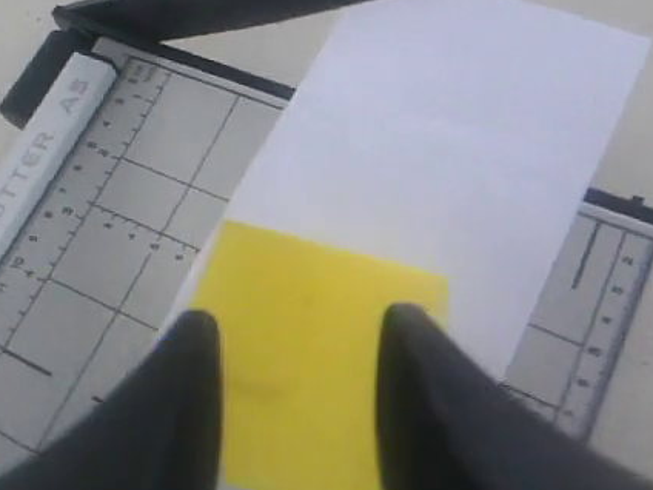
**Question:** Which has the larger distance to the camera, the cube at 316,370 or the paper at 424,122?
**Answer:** paper

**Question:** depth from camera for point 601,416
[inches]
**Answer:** 10.4

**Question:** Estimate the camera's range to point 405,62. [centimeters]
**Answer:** 27.9

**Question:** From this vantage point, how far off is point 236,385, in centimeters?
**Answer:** 18.5

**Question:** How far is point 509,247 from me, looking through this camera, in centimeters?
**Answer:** 24.8

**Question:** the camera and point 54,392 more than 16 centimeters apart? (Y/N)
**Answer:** Y

